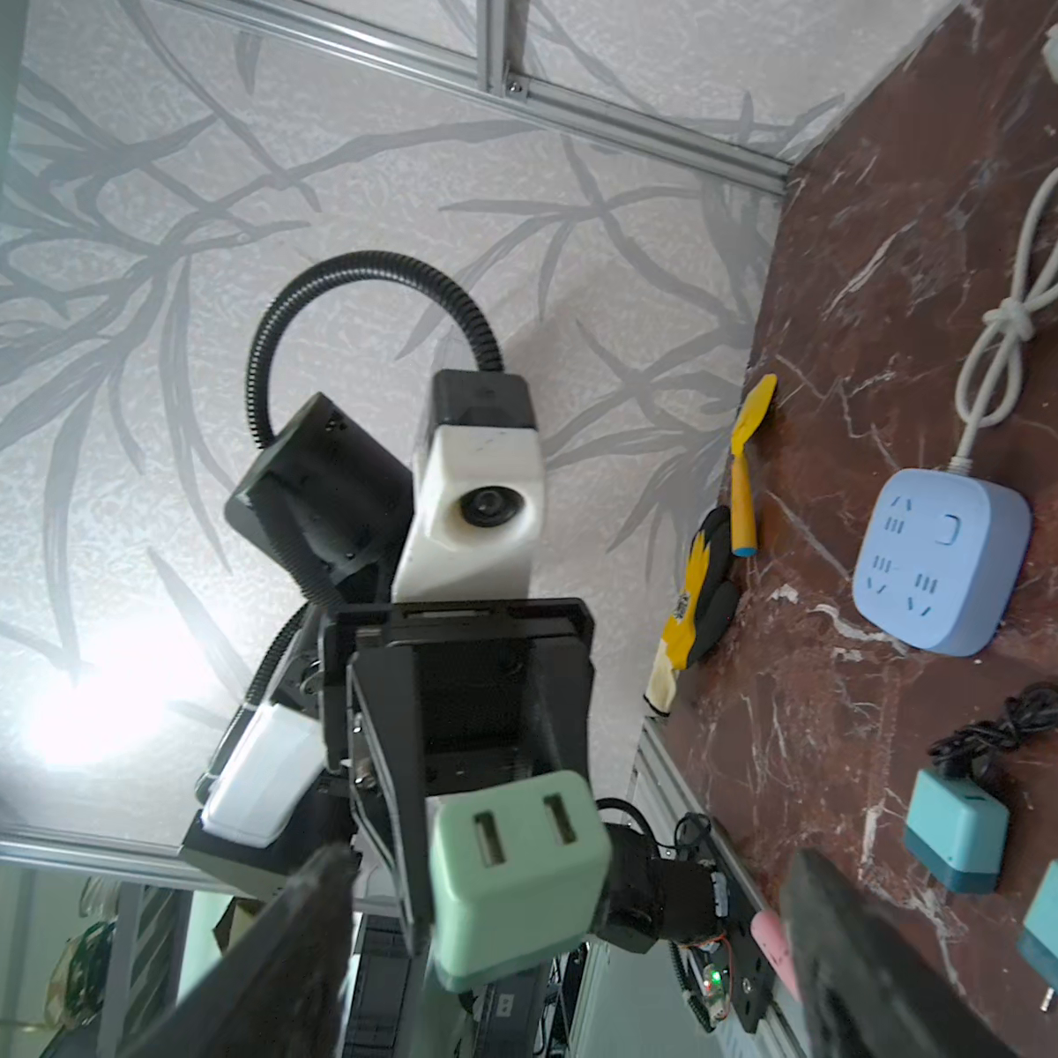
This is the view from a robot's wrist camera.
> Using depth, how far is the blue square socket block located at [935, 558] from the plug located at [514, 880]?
The vector from the blue square socket block to the plug has a length of 32.2 centimeters.
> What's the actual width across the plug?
The width across the plug works out to 4.1 centimeters.
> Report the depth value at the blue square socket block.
Along the camera's viewing axis, the blue square socket block is 35.0 centimeters out.
